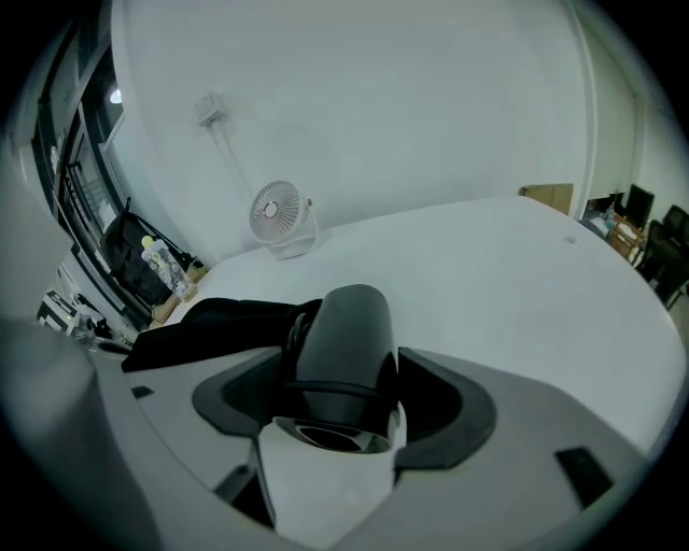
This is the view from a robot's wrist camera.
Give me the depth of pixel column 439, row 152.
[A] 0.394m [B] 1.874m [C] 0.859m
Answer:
A
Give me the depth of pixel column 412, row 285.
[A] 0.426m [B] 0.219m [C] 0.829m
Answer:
B
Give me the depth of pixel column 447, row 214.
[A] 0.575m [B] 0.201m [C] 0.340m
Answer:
C
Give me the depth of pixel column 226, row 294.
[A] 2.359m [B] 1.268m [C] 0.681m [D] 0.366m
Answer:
D
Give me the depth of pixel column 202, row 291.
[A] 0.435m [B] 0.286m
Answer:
A
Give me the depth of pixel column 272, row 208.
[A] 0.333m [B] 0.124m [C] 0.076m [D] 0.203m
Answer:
A
